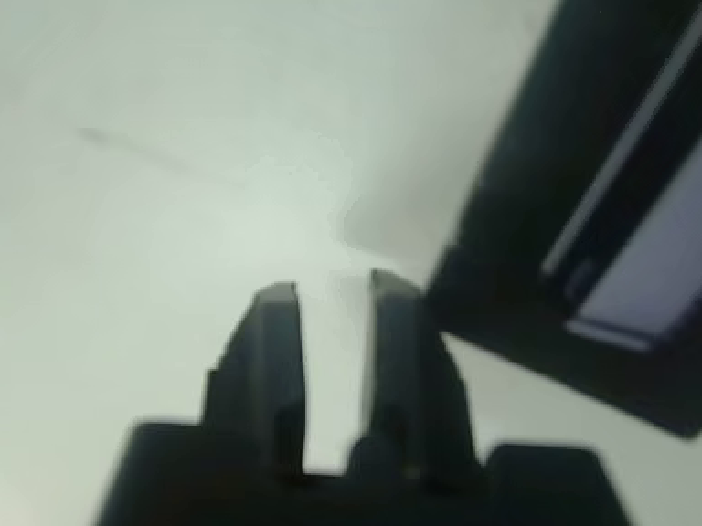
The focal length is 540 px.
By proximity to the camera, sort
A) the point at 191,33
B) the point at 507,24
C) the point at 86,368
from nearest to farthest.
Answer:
1. the point at 507,24
2. the point at 191,33
3. the point at 86,368

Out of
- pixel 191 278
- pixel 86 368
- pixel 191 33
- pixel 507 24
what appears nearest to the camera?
pixel 507 24

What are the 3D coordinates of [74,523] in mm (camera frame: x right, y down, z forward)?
(-141, 132, 255)

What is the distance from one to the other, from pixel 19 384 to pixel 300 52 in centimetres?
18.5

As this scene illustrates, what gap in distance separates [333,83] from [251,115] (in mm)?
21

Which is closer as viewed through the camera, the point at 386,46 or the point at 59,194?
the point at 386,46

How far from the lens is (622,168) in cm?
10.1

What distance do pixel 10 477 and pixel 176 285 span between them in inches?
7.51

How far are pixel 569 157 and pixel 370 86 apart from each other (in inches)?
1.58

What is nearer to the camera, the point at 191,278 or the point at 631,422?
the point at 631,422

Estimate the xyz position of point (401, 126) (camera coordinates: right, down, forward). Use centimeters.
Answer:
(1.0, -2.7, 11.3)

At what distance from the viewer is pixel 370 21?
107 mm

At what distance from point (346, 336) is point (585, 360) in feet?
0.188

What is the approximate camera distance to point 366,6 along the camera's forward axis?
0.106m

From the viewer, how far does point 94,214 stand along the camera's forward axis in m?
0.155

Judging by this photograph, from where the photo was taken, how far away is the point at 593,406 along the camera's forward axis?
0.124 meters

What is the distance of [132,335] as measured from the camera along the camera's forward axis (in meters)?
0.173

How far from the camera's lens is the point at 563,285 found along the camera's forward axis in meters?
0.114

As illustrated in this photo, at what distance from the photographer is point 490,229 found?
4.52 inches

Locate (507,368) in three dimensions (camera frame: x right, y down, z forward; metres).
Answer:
(0.037, 0.025, 0.127)

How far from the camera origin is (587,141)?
0.102 meters

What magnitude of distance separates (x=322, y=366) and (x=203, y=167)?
0.199 ft

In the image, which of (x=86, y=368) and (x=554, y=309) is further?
(x=86, y=368)
